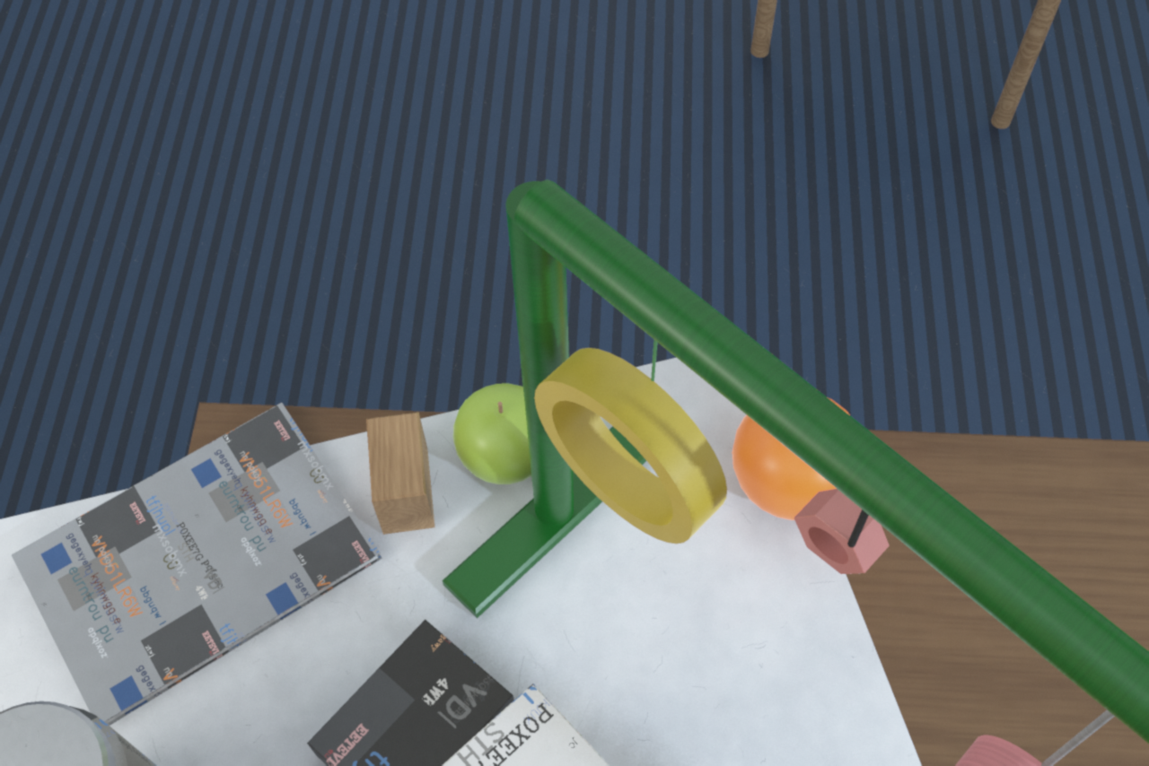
1. For this image, determine the depth of the nut located at (835,531).
[A] 223.7 cm [B] 458.8 cm [C] 109.1 cm [D] 53.2 cm
D
2. Where along the depth axis is the block located at (399,473), counting from the camera?
[A] 77.7 cm [B] 37.3 cm [C] 17.9 cm
A
3. How far from the camera would you say pixel (273,491) is?
[A] 396.1 cm [B] 81.9 cm [C] 180.1 cm [D] 871.1 cm
B
4. I'd like the distance from the camera to the book located at (193,562).
[A] 157.8 cm [B] 313.0 cm [C] 79.6 cm [D] 620.7 cm
C
5. What's the camera's distance to pixel (884,611)?
[A] 78.5 cm [B] 168.5 cm [C] 36.6 cm
A
6. Which lies at a shorter distance from the camera: pixel (371,456) or pixel (561,59)?
[A] pixel (561,59) [B] pixel (371,456)
B
7. Seen from the camera, which is farther off, pixel (455,29) or pixel (98,730)?
[A] pixel (98,730) [B] pixel (455,29)
B
8. What depth does the camera see pixel (174,456) at?
[A] 170.5 cm [B] 82.8 cm
A
